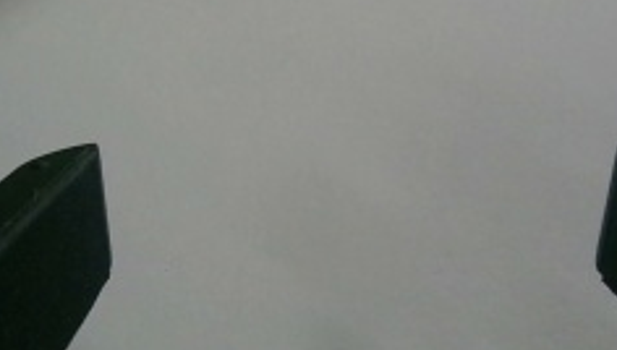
Q: how far is it point (576,246) to point (103,296)
(in cm) Round it. Return JSON.
A: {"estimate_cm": 18}
Q: What's the distance between point (48,3) and point (226,155) in cm? Round it. Return JSON.
A: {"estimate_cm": 18}
Q: What's the length of the vector from point (200,22) to point (207,147) in cm? Round it. Return JSON.
A: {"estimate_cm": 9}
Q: Estimate the camera's range to point (231,158). (in cm) Round it. Return JSON.
A: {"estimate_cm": 25}
